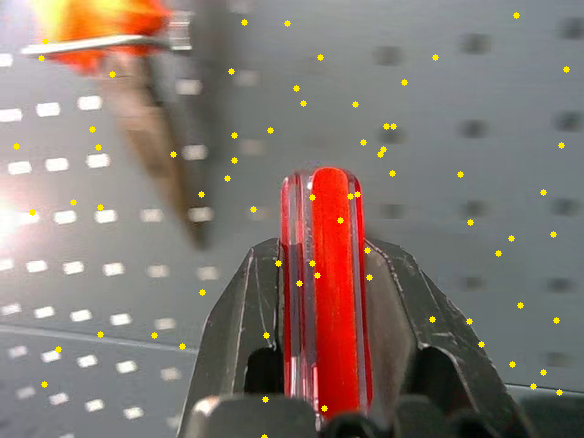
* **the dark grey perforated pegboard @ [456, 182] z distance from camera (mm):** 117
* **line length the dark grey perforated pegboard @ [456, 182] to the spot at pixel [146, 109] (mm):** 111
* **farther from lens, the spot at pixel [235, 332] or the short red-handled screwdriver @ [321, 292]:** short red-handled screwdriver @ [321, 292]
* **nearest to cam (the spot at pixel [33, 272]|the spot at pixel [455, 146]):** spot at pixel [455, 146]
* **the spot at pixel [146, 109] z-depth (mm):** 129
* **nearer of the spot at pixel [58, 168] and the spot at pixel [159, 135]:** spot at pixel [159, 135]
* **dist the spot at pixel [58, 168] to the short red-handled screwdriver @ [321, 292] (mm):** 140
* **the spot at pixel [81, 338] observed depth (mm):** 179
